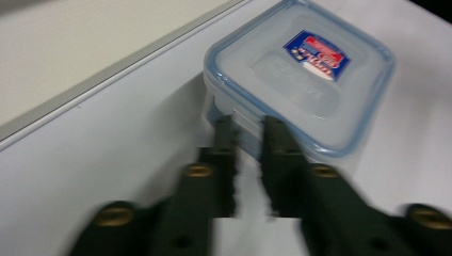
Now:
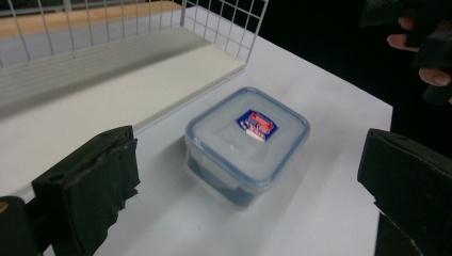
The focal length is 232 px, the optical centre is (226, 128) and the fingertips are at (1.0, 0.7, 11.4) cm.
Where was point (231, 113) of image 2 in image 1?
[275, 36]
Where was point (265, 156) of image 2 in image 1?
[338, 105]
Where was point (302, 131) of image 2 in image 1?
[386, 67]
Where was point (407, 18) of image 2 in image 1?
out of view
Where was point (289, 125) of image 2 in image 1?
[365, 56]
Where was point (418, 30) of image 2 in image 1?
out of view
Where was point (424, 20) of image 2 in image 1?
out of view
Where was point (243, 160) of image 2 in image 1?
[301, 111]
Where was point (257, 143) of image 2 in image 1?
[322, 83]
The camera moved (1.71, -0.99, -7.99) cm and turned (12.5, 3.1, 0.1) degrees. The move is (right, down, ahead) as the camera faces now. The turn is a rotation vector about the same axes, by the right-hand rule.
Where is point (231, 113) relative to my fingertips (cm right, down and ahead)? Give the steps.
In image 1: (275, 36)
Lens distortion: small
Without the rotation = (275, 36) rotated by (-12.5, -3.1, -0.1) degrees = (259, 91)
Parallax in x = 259 − 231 = 28 px
Pixels from centre = 259 − 226 = 33 px
Depth = (focal length × move right − pixels from centre × move ahead) / parallax = (232 × 1.71 − 33 × (-7.99)) / 28 = (396.72 − (-263.67)) / 28 = 660.39 / 28 = 23.6 cm
Right of the camera = (x − centre x) × depth / focal length = (231 − 226) × 23.6 / 232 = 0.5 cm
Down from the camera = (y − centre y) × depth / focal length = (113 − 128) × 23.6 / 232 = -1.5 cm
From the fingertips = (right, down, depth) − fingertips = (0.5, -1.5, 23.6) − (1.0, 0.7, 11.4) = (-0.5, -2.2, 12.2) cm
If I closed now, would that point be between the fingertips? no
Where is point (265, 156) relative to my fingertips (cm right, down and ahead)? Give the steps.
In image 1: (338, 105)
Lens distortion: small
Without the rotation = (338, 105) rotated by (-12.5, -3.1, -0.1) degrees = (323, 156)
Parallax in x = 323 − 265 = 58 px
Pixels from centre = 323 − 226 = 97 px
Depth = (focal length × move right − pixels from centre × move ahead) / parallax = (232 × 1.71 − 97 × (-7.99)) / 58 = (396.72 − (-775.03)) / 58 = 1171.75 / 58 = 20.2 cm
Right of the camera = (x − centre x) × depth / focal length = (265 − 226) × 20.2 / 232 = 3.4 cm
Down from the camera = (y − centre y) × depth / focal length = (156 − 128) × 20.2 / 232 = 2.4 cm
From the fingertips = (right, down, depth) − fingertips = (3.4, 2.4, 20.2) − (1.0, 0.7, 11.4) = (2.4, 1.7, 8.8) cm
If I closed now, would that point be between the fingertips? no
